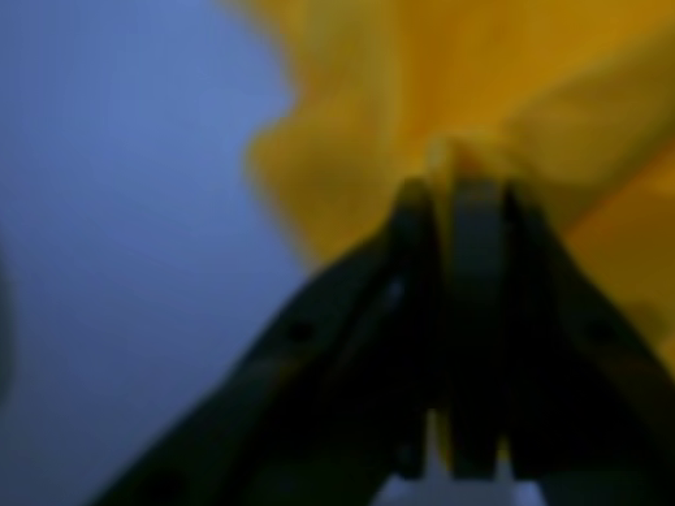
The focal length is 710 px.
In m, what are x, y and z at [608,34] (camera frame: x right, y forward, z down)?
(0.063, 0.158, -0.051)

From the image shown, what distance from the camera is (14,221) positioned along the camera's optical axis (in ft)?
1.034

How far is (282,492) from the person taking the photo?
0.072 meters

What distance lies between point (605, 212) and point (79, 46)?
0.632 ft

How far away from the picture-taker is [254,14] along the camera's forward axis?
0.215 m

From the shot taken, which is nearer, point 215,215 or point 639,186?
point 639,186

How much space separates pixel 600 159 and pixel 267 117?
4.43 inches

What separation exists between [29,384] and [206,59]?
19.3 centimetres

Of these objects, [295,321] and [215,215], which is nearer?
[295,321]

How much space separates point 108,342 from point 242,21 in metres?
0.154

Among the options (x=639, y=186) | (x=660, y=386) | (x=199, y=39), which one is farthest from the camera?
(x=199, y=39)

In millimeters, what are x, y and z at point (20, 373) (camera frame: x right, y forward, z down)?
(-142, 351, 55)

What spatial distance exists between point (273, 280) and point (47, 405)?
0.521ft

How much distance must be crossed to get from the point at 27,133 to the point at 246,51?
11.2 centimetres

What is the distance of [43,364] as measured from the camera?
0.340m

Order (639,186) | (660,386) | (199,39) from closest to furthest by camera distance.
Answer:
(660,386), (639,186), (199,39)

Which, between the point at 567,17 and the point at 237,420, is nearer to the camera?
the point at 237,420

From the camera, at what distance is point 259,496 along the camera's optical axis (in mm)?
68

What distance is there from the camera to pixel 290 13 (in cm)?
19.8

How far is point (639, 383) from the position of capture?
0.072 m

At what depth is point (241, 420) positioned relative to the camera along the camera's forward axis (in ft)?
0.242

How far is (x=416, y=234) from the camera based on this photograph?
0.103 metres

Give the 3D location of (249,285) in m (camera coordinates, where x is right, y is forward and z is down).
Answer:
(-0.030, 0.259, 0.012)
